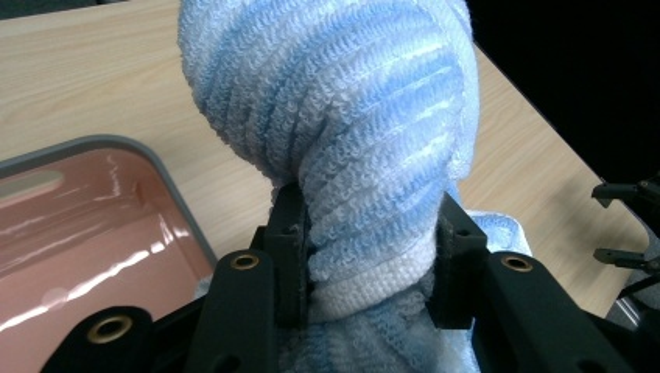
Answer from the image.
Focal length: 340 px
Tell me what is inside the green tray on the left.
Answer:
The tray is pink, not green, and the visible part looks empty.
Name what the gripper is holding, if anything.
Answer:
A light blue and white towel.
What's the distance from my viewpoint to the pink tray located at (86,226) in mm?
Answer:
268 millimeters
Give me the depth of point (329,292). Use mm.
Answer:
75 millimeters
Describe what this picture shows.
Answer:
A black gripper holds a bunched-up light blue and white towel above a light wood-grain table, with a glossy pink tray with a grey rim on the left and part of another black gripper on the right.
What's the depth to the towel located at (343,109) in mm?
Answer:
70 millimeters
